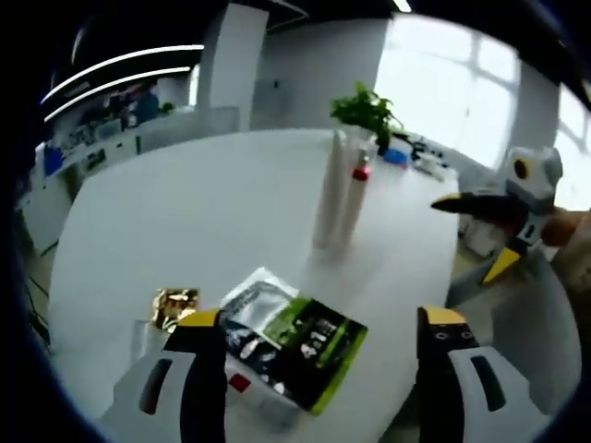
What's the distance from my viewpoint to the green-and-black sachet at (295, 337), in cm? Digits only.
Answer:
18.3
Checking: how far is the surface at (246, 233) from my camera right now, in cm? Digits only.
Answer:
31.0
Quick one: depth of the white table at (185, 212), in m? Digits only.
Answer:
0.329
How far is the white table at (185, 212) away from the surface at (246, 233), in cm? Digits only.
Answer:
15.0
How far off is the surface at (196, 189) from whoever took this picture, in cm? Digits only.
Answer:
40.6
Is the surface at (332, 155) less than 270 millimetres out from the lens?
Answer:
yes
